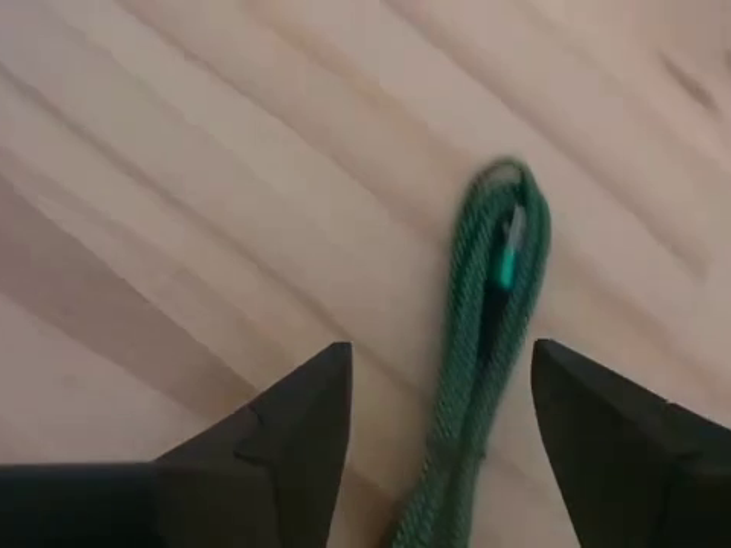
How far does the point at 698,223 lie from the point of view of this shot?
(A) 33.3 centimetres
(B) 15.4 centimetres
B

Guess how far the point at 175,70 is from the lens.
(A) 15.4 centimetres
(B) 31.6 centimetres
A

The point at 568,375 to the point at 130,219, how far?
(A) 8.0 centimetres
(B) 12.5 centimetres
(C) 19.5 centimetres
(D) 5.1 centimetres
B

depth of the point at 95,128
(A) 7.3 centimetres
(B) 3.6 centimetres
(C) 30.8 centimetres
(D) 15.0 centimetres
D

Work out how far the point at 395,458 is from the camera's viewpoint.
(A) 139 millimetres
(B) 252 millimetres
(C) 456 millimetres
A

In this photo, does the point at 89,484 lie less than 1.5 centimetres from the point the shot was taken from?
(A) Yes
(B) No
B

